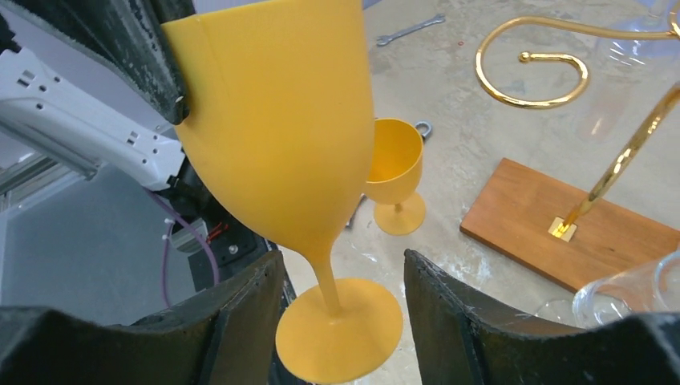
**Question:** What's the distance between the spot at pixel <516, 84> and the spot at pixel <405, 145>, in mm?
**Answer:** 292 millimetres

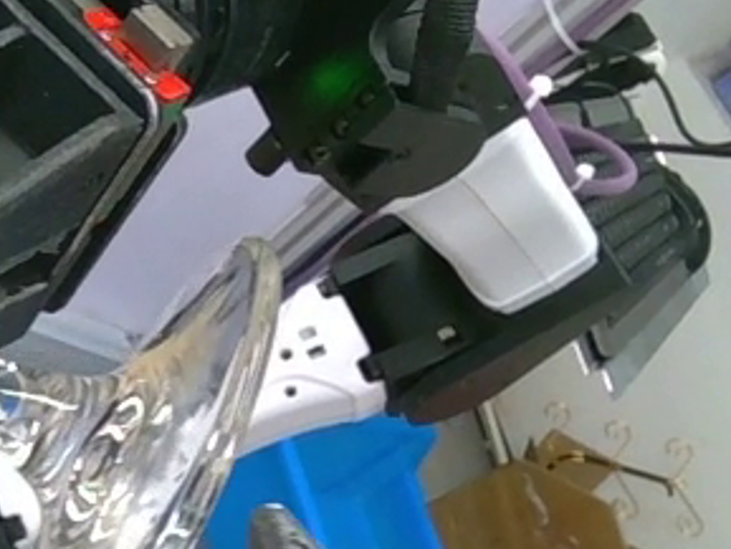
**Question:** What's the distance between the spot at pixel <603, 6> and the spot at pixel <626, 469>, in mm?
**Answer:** 2173 millimetres

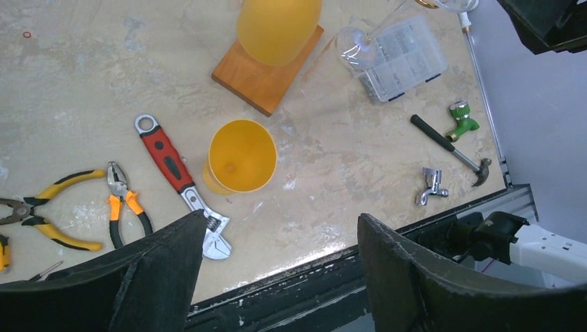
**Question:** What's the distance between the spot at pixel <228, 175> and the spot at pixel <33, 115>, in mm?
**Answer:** 285 millimetres

